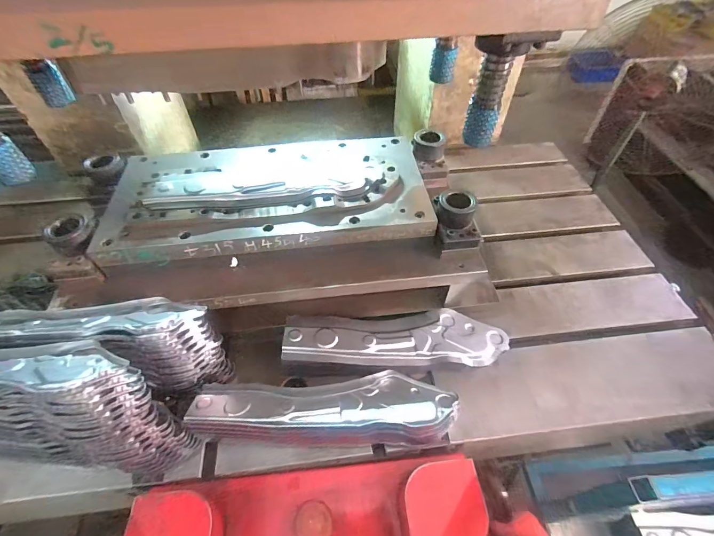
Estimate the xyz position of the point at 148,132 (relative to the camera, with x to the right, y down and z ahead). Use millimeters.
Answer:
(-665, -433, 1139)

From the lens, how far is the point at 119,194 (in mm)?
712

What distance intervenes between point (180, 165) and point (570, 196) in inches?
41.70

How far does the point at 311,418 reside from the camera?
56.7 centimetres

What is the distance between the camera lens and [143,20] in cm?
37.9

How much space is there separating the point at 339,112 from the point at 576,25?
1.576 meters

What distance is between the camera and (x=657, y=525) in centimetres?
79.9

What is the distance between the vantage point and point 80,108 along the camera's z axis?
91.7 cm

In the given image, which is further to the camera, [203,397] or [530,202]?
[530,202]

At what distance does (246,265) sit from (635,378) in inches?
31.12

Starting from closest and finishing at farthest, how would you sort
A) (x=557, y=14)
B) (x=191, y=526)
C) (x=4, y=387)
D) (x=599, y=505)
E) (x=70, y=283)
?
(x=557, y=14)
(x=4, y=387)
(x=191, y=526)
(x=70, y=283)
(x=599, y=505)

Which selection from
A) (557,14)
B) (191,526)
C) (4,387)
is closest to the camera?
(557,14)

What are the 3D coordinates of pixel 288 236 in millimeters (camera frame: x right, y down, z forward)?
(-128, -59, 667)

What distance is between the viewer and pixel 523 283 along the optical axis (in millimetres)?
888

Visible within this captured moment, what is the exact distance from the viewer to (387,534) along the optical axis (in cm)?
56.3

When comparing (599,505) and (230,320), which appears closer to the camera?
(230,320)

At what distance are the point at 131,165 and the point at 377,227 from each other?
22.09 inches

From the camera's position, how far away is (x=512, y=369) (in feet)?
2.306

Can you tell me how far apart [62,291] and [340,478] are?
60.1cm

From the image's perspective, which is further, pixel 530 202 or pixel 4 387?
pixel 530 202

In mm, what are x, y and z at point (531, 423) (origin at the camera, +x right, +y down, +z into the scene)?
(327, 291, 669)

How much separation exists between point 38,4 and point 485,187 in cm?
106.9

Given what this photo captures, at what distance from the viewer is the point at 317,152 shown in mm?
785
